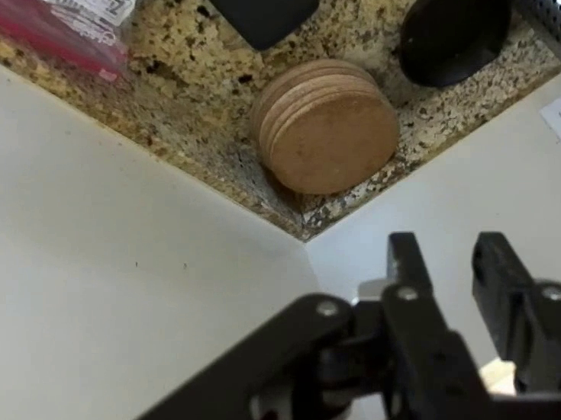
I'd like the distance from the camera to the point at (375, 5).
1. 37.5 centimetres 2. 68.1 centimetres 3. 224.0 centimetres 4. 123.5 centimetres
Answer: 2
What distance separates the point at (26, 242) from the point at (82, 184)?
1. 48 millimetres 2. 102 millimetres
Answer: 2
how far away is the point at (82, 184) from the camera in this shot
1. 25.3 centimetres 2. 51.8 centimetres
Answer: 2
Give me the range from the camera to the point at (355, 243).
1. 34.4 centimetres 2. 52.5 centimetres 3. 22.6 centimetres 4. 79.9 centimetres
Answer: 4
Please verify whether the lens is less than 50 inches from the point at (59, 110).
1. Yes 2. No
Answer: 1
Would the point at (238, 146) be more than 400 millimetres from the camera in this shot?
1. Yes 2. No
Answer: 1
